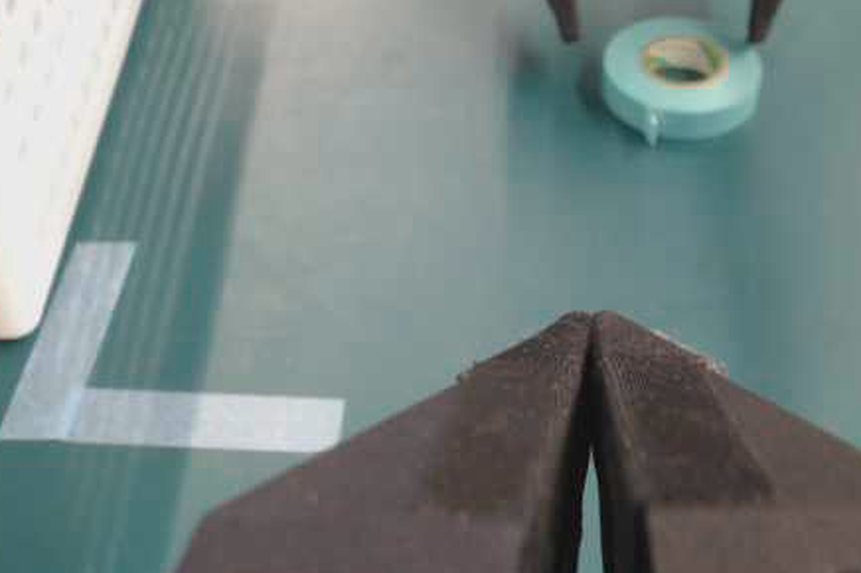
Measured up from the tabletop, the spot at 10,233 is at 3.8 cm.
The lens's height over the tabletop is 25.9 cm.
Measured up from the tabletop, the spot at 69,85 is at 3.3 cm.
